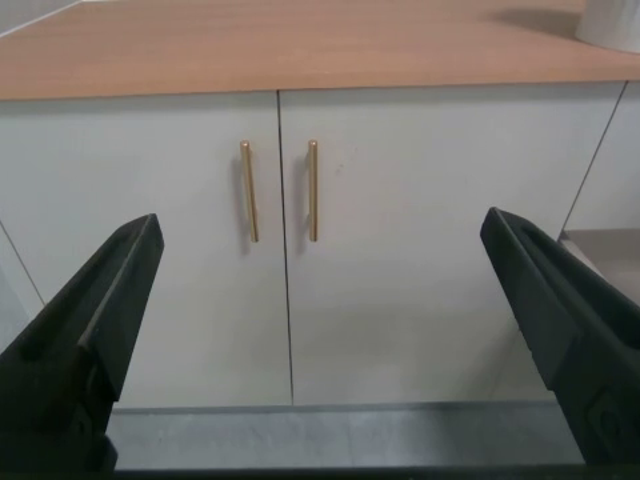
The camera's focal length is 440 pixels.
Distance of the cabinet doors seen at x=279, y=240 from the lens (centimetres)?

Around 63.9 centimetres.

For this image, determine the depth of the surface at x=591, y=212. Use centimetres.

65.3 centimetres.

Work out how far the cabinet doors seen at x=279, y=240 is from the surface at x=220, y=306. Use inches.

Best guess: 6.7 inches.

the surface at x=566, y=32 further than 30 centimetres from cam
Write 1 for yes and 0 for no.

1

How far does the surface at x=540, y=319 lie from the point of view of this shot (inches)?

Estimated at 4.0 inches.

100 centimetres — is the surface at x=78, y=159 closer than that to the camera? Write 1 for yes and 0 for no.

1

